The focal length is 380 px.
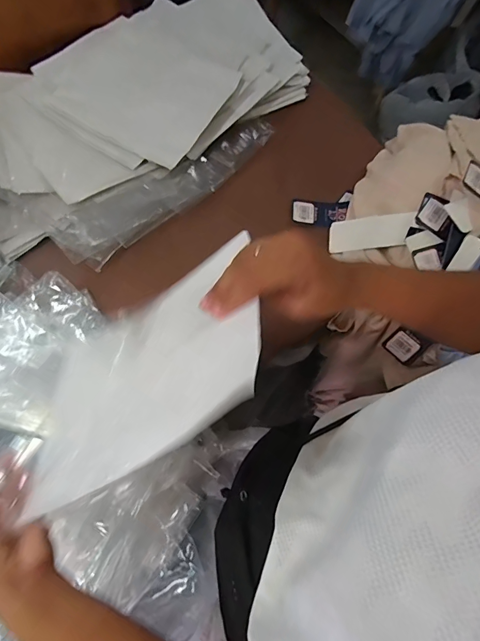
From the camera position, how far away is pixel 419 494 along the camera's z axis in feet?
0.671

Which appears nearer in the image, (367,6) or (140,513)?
(140,513)

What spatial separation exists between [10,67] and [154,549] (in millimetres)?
785

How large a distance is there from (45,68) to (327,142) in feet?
1.633

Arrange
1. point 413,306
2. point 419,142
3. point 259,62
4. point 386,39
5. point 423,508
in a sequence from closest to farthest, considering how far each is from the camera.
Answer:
point 423,508, point 413,306, point 419,142, point 259,62, point 386,39

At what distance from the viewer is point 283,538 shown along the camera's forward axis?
11.84 inches

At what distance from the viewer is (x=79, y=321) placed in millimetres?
526

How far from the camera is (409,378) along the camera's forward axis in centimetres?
57.1

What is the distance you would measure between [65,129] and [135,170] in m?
0.147

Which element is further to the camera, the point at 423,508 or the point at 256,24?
the point at 256,24

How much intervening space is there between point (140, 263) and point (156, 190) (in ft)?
0.393

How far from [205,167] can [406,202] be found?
12.25 inches

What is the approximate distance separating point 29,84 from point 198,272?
52.3cm

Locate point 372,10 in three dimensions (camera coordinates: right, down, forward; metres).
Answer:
(0.511, -1.202, 1.561)

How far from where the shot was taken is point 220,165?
0.633 metres

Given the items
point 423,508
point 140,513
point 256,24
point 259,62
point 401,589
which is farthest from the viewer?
point 256,24

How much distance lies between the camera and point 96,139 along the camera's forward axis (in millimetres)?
614

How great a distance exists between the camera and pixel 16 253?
0.543 m

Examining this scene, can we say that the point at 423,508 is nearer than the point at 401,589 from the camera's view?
No

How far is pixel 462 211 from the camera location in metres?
0.515

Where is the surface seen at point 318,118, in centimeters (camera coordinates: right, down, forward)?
(13.4, -34.7, 68.2)

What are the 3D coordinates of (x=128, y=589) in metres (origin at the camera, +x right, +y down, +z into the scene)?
(-0.131, 0.317, 0.431)

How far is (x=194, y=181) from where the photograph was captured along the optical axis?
0.621m
